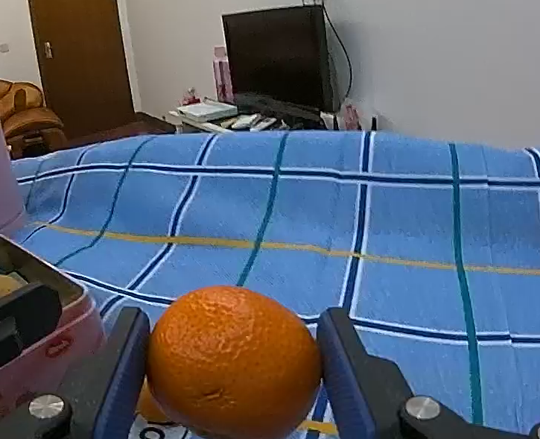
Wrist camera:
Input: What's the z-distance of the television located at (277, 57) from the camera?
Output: 195 cm.
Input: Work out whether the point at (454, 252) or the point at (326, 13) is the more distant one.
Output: The point at (326, 13).
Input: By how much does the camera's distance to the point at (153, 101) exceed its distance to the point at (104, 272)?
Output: 361 cm.
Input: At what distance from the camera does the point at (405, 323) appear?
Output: 26 cm.
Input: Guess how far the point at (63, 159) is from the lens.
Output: 50 cm.
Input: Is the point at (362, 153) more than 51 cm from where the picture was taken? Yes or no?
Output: No.
